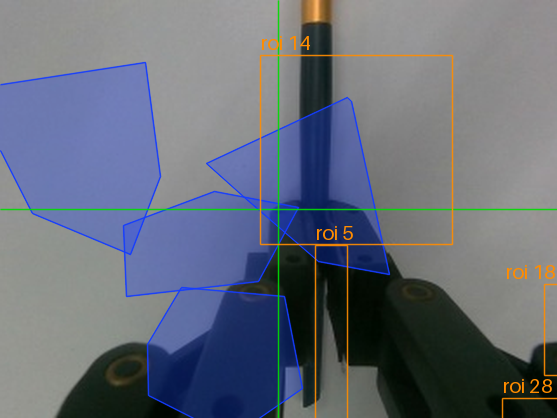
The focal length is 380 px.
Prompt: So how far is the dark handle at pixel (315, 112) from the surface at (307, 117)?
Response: Approximately 3 mm.

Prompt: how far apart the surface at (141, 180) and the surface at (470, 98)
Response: Approximately 92 mm.

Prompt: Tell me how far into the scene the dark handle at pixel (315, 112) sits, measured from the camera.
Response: Approximately 89 mm.

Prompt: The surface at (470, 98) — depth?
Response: Approximately 100 mm.

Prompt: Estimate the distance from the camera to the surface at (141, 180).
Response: Approximately 105 mm.

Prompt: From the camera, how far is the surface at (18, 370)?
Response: Approximately 117 mm.

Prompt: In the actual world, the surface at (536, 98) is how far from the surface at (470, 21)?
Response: Approximately 27 mm.

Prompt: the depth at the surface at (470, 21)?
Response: Approximately 96 mm.

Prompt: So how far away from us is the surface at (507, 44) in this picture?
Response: Approximately 97 mm.

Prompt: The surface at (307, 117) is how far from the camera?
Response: Approximately 91 mm.

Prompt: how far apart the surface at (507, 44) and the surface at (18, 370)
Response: Approximately 170 mm.

